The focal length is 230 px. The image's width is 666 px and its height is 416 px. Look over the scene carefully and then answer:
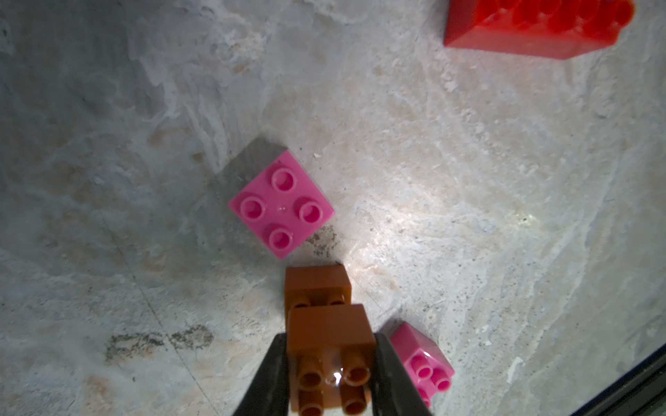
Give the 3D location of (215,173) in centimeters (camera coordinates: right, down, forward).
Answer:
(-5.2, -1.6, 10.7)

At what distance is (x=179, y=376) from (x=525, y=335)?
0.22 m

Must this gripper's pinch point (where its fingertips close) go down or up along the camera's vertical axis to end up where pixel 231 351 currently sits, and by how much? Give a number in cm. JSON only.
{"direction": "down", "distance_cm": 2.5}

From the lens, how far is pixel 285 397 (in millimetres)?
79

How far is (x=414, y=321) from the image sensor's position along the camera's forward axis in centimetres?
14.3

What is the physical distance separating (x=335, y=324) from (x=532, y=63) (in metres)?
0.14

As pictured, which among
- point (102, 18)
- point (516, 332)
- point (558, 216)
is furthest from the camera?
point (516, 332)

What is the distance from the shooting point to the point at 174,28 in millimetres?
91

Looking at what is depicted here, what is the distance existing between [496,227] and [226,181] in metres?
0.15

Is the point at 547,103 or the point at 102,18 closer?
the point at 102,18

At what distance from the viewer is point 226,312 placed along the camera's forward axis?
12.7 centimetres

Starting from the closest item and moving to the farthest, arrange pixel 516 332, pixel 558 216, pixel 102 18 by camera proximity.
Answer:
pixel 102 18 → pixel 558 216 → pixel 516 332

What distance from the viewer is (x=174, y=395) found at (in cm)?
13.8

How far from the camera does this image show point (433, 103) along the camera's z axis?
10.9cm

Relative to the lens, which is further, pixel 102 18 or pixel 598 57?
pixel 598 57

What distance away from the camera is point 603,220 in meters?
0.14

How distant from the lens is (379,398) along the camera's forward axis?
82 millimetres

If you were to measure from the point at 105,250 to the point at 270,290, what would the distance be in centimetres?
7.9

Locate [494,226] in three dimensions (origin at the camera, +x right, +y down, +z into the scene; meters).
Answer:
(0.093, 0.008, 0.131)

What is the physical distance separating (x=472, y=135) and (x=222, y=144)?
0.391 ft

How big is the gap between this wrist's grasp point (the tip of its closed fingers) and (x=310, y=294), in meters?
0.02

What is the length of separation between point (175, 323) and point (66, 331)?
0.05 meters

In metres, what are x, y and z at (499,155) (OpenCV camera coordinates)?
(0.088, -0.027, 0.120)

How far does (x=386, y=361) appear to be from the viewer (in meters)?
0.08

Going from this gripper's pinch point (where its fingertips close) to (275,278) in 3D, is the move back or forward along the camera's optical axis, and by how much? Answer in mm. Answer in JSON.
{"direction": "forward", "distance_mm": 30}

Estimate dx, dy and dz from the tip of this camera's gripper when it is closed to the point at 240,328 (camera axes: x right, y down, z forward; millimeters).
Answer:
(-50, 11, 36)
